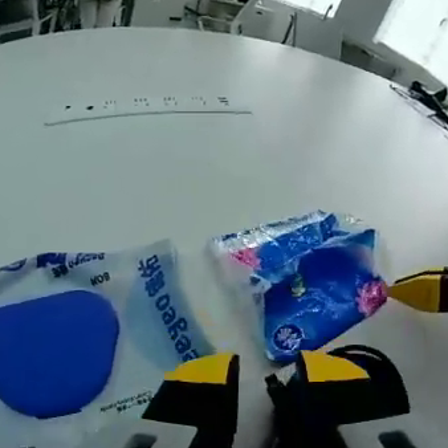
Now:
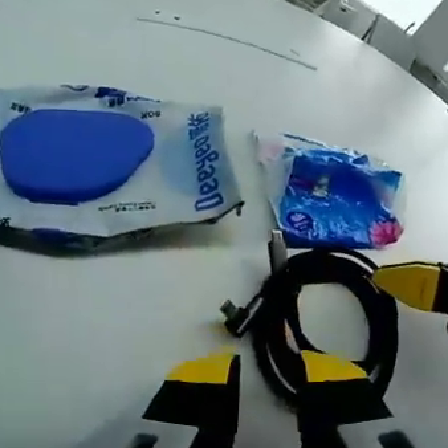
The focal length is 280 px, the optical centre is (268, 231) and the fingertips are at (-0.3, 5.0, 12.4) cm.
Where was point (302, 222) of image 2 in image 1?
[290, 337]
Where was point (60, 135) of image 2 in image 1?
[28, 339]
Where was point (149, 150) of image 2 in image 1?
[116, 329]
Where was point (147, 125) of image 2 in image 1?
[103, 296]
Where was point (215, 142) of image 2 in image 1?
[178, 304]
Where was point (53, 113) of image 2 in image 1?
[8, 309]
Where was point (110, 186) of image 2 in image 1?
[101, 383]
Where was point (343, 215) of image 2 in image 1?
[326, 301]
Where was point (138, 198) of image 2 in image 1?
[131, 388]
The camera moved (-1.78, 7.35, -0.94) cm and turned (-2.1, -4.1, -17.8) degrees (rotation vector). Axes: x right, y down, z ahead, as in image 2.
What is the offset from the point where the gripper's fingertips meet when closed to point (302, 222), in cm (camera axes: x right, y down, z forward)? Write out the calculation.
In image 1: (290, 337)
Lens distortion: small
With the camera's turn undone = (290, 337) rotated by (2.1, 4.1, 17.8) degrees = (278, 331)
Parallax in y = 331 - 222 = 109 px
Pixels from centre = 331 - 231 = 100 px
Depth = (focal length * move down - pixels from centre * move ahead) / parallax = (280 * 7.35 - 100 * (-0.94)) / 109 = (2058 - (-94)) / 109 = 2152 / 109 = 19.7 cm
Right of the camera = (x - centre x) * depth / focal length = (302 - 268) * 19.7 / 280 = 2.4 cm
Down from the camera = (y - centre y) * depth / focal length = (222 - 231) * 19.7 / 280 = -0.6 cm
Offset = (right, down, depth) - fingertips = (2.4, -0.6, 19.7) - (-0.3, 5.0, 12.4) = (2.7, -5.6, 7.3) cm
Between the fingers? no
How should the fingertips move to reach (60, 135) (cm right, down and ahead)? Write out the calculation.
In image 1: (28, 339)
Lens distortion: too large to triangulate
Depth ≈ 12.9 cm
Right of the camera ≈ -12.8 cm
Down from the camera ≈ -5.8 cm
Offset = (right, down, depth) - fingertips = (-12.8, -5.8, 12.9) - (-0.3, 5.0, 12.4) = (-12.5, -10.8, 0.5) cm
Between the fingers? no
